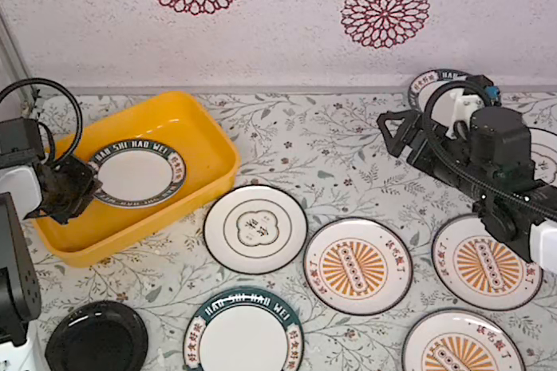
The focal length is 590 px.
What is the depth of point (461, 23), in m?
1.175
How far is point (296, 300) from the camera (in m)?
0.945
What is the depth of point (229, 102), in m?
1.230
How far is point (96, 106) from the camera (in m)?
1.228
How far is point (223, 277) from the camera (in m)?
0.972
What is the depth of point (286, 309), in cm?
91.8
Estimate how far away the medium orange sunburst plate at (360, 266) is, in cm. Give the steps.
Actual span ≈ 17.3 cm
Edge pixels: (322, 229), (397, 304)
Span in the image = √((397 - 322)² + (304 - 229)²) = 106 px
Depth = focal length × actual span / span in the image = 590 × 17.3 / 106 = 96.3 cm
